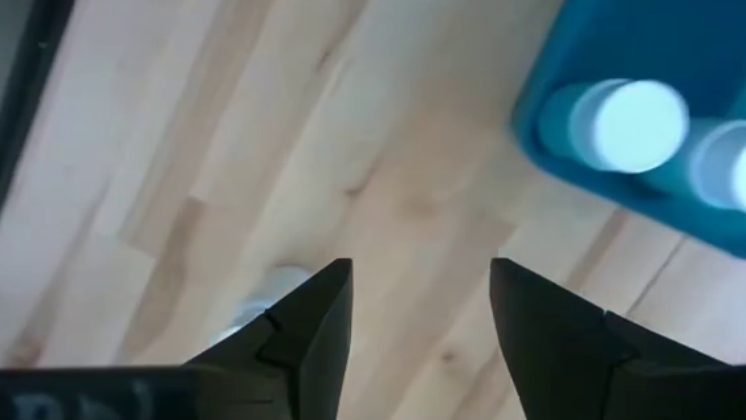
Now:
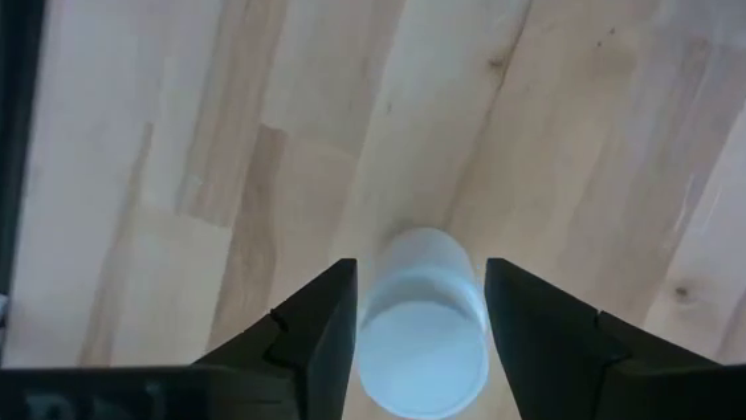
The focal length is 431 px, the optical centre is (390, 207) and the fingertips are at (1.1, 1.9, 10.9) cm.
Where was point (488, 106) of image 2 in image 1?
[342, 217]
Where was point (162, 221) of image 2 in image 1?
[106, 246]
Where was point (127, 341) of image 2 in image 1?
[64, 323]
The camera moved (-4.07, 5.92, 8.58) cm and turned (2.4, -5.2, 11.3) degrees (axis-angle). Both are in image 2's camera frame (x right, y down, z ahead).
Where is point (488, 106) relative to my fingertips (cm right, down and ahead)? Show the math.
In image 1: (342, 217)
Lens distortion: small
With the camera's turn undone = (342, 217) rotated by (-2.4, 5.2, -11.3) degrees = (386, 240)
Disparity in y = 240 - 106 = 134 px
Pixels from centre = 240 - 207 = 33 px
Depth = (focal length * move down - pixels from centre * move ahead) / disparity = (431 * 5.92 - 33 * 8.58) / 134 = (2551.52 - 283.14) / 134 = 2268.38 / 134 = 16.9 cm
Right of the camera = (x - centre x) * depth / focal length = (488 - 390) * 16.9 / 431 = 3.8 cm
Down from the camera = (y - centre y) * depth / focal length = (106 - 207) * 16.9 / 431 = -4.0 cm
From the fingertips = (right, down, depth) - fingertips = (3.8, -4.0, 16.9) - (1.1, 1.9, 10.9) = (2.7, -5.9, 6.0) cm
If I closed now, would that point be between the fingertips? no
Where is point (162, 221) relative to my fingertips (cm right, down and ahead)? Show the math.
In image 1: (106, 246)
Lens distortion: small
With the camera's turn undone = (106, 246) rotated by (-2.4, 5.2, -11.3) degrees = (171, 310)
Disparity in y = 310 - 221 = 89 px
Pixels from centre = 310 - 207 = 103 px
Depth = (focal length * move down - pixels from centre * move ahead) / disparity = (431 * 5.92 - 103 * 8.58) / 89 = (2551.52 - 883.74) / 89 = 1667.78 / 89 = 18.7 cm
Right of the camera = (x - centre x) * depth / focal length = (162 - 390) * 18.7 / 431 = -9.9 cm
Down from the camera = (y - centre y) * depth / focal length = (221 - 207) * 18.7 / 431 = 0.6 cm
From the fingertips = (right, down, depth) - fingertips = (-9.9, 0.6, 18.7) - (1.1, 1.9, 10.9) = (-11.0, -1.3, 7.8) cm
If I closed now, would that point be between the fingertips? no
